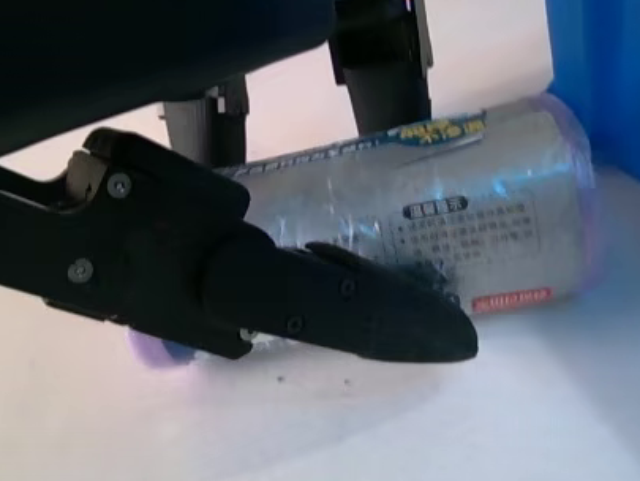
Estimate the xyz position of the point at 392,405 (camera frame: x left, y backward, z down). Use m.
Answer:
(-0.016, -0.146, 0.037)

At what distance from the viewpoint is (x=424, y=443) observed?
13.7 cm

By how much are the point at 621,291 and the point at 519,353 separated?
30 millimetres

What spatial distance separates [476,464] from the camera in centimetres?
13.1

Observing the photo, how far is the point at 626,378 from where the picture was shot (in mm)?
136

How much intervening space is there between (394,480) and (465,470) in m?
0.015

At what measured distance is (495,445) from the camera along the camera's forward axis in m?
0.133

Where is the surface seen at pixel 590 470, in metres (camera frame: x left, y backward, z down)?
(-0.051, -0.125, 0.044)

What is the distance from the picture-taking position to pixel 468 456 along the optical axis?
0.133 metres

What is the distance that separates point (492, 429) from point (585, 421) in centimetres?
1.8

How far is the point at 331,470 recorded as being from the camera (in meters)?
0.138

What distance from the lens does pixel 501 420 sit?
137 millimetres

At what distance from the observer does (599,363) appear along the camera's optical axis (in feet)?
0.461

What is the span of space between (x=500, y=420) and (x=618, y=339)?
33mm

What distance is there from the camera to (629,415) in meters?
0.131

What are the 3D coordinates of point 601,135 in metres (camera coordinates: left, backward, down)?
(-0.080, -0.179, -0.030)
